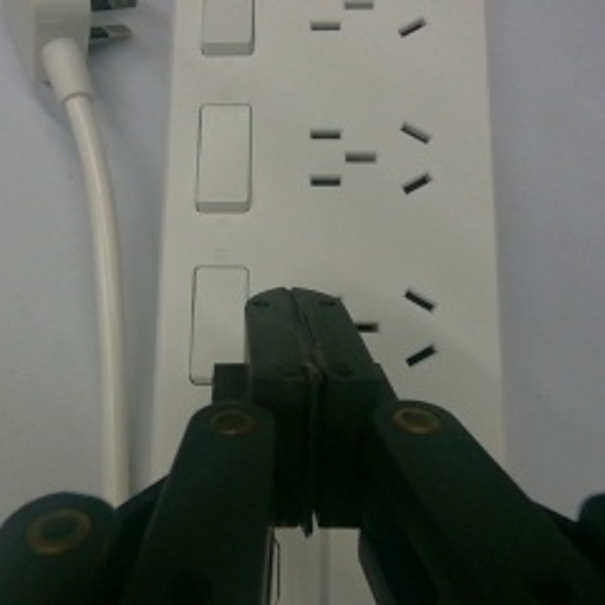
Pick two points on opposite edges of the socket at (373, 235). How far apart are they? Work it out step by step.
Physical span ≈ 8.3 cm
Edge pixels: (165, 241), (493, 232)
Span in pixels = √((493 - 165)² + (241 - 232)²) = 328 px
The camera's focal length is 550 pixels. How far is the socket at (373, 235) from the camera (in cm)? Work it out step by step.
Depth = focal length · physical span / span in pixels = 550 · 8.3 / 328 = 13.9 cm
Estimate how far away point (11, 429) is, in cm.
16.3
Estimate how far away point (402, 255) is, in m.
0.14
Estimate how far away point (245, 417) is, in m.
0.07
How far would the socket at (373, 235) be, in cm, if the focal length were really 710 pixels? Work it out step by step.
Depth = focal length · physical span / span in pixels = 710 · 8.3 / 328 = 18.0 cm
